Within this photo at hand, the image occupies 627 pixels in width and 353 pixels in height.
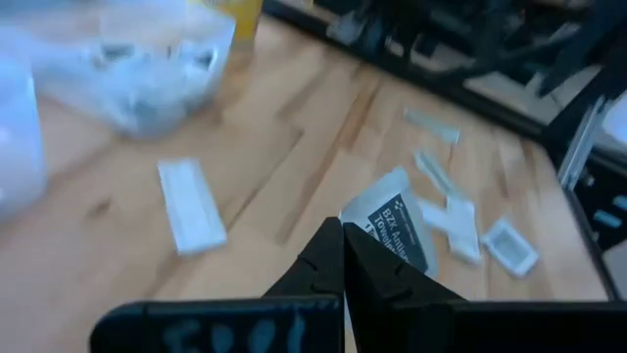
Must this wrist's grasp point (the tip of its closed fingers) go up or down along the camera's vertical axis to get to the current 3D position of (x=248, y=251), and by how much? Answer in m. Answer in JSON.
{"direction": "down", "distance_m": 0.035}

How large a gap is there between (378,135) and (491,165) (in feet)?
0.580

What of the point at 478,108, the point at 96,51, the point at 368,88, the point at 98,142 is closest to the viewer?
the point at 98,142

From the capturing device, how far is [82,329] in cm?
17.1

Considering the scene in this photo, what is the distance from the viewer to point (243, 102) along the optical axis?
0.370 metres

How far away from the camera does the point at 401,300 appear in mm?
59

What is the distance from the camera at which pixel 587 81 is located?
0.503m

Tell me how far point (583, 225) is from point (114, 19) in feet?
2.116

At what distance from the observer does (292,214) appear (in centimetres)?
27.5

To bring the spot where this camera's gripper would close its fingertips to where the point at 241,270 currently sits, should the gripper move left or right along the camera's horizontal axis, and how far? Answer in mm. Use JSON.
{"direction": "left", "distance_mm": 63}

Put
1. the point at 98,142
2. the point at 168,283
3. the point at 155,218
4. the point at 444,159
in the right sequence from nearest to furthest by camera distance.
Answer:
the point at 168,283, the point at 155,218, the point at 98,142, the point at 444,159

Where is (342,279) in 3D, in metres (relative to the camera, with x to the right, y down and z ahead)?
(0.006, 0.021, 0.067)

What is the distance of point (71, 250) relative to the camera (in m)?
0.198

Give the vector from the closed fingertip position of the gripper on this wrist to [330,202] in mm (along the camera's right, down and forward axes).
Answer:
(3, 3, 189)

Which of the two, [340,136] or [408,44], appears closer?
[340,136]

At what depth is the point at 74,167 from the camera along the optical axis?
24.1cm

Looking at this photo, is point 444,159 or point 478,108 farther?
point 478,108

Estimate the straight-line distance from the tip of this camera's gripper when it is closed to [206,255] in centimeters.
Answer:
14.9

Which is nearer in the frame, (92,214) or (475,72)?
(92,214)

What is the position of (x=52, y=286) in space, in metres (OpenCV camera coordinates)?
(-0.152, 0.062, 0.181)

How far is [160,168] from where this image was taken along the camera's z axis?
0.870ft

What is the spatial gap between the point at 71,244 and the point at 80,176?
0.197 feet

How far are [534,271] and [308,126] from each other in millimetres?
284

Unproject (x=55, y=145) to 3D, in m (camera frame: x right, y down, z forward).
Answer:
(-0.207, -0.027, 0.249)

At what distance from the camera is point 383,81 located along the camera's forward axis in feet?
1.773

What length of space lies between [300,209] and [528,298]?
0.740ft

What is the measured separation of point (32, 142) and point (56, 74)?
9.6 cm
